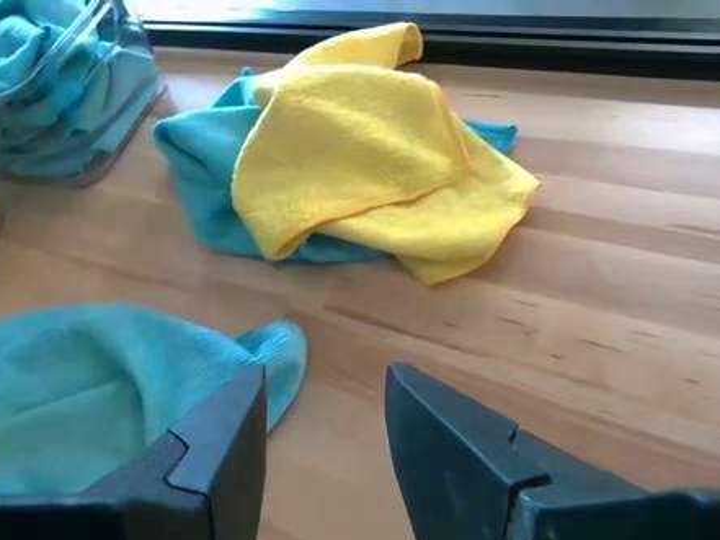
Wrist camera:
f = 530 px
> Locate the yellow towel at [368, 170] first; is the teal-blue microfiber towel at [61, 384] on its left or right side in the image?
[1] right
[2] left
2
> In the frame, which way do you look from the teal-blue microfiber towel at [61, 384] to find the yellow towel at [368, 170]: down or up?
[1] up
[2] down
1
